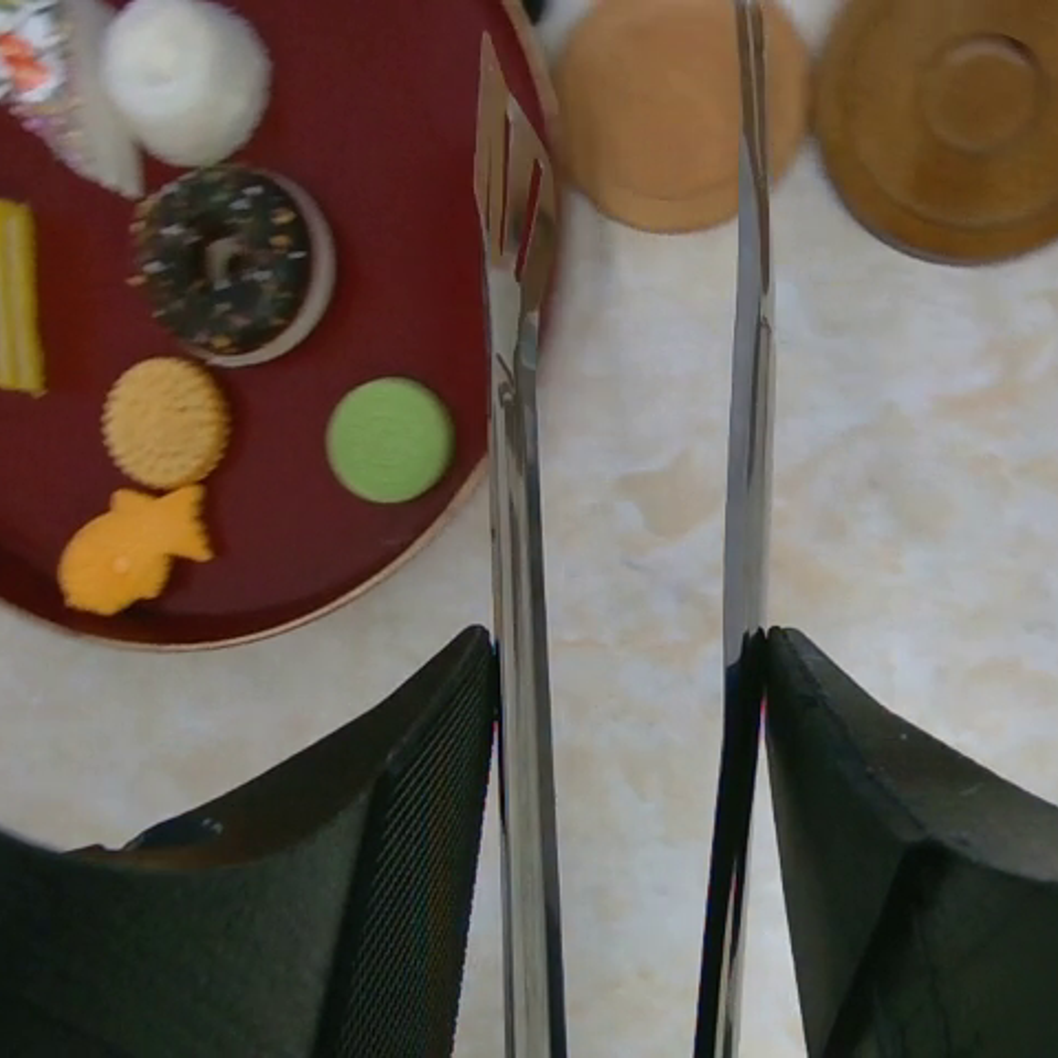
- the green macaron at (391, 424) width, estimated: 4.7 centimetres
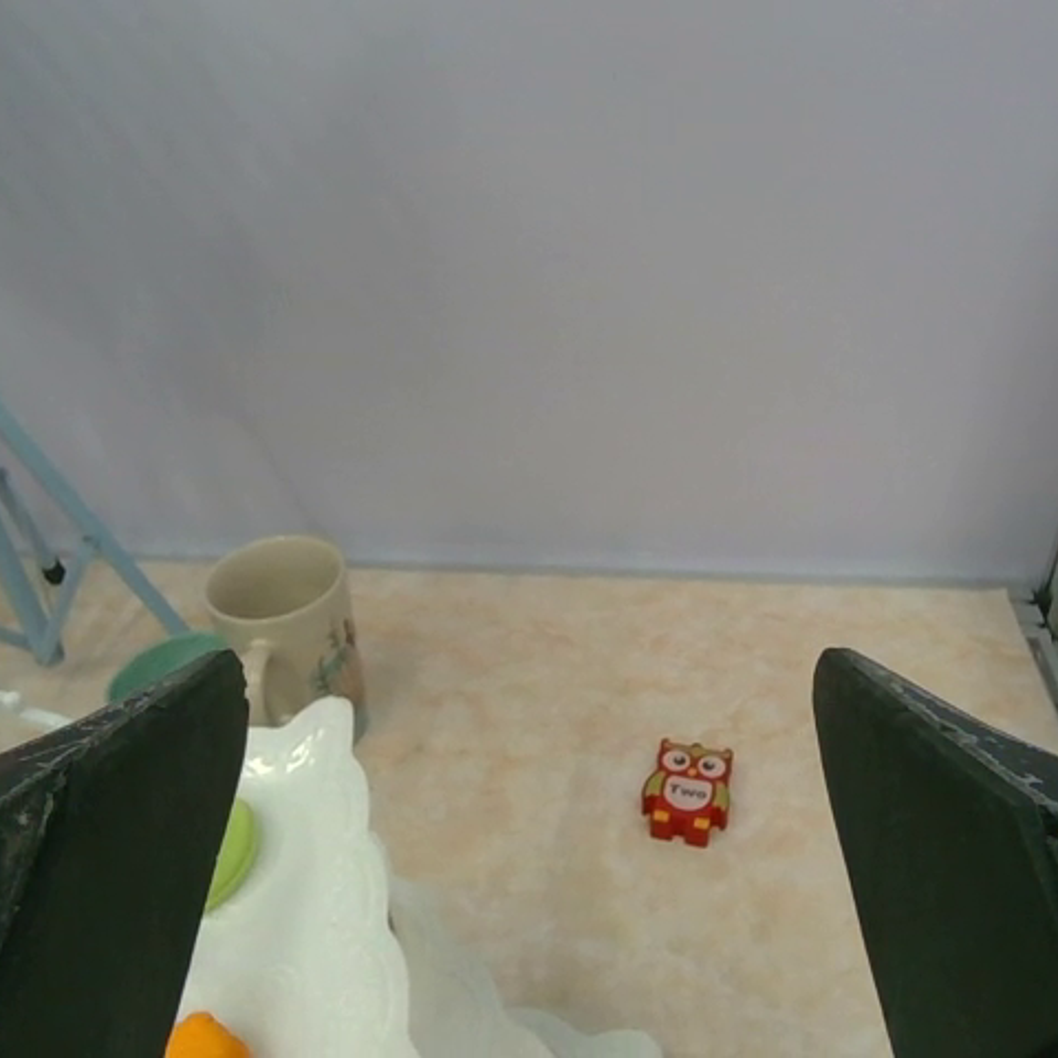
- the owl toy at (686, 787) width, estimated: 5.4 centimetres
